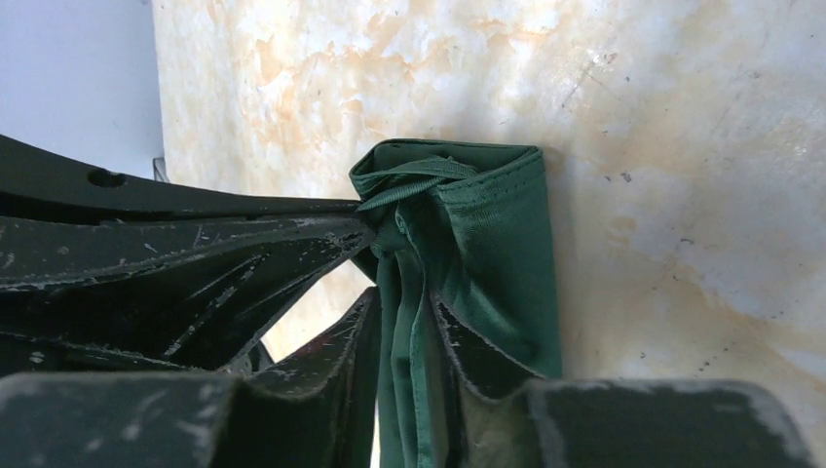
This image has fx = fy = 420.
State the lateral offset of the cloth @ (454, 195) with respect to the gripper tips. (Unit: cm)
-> right by 1.6 centimetres
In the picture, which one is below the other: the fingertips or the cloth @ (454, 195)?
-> the fingertips
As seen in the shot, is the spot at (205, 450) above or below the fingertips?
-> below
